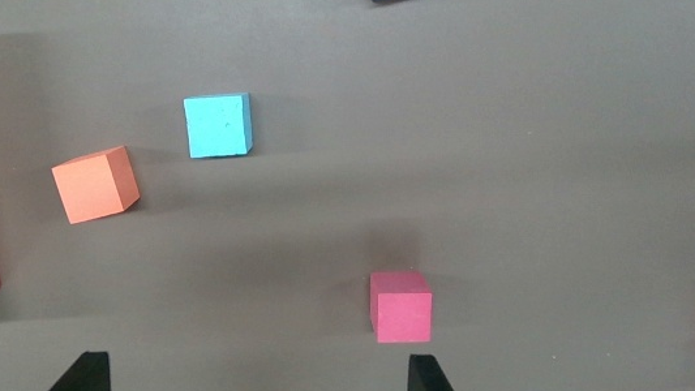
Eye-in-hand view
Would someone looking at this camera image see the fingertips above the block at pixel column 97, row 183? No.
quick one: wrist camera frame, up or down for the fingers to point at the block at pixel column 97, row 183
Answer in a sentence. Going by the hand-eye camera, the hand must shift toward the block at pixel column 97, row 183 up.
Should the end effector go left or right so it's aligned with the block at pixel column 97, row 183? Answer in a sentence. With the gripper as reference, the block at pixel column 97, row 183 sits to the left.
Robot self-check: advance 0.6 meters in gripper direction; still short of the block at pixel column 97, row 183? no
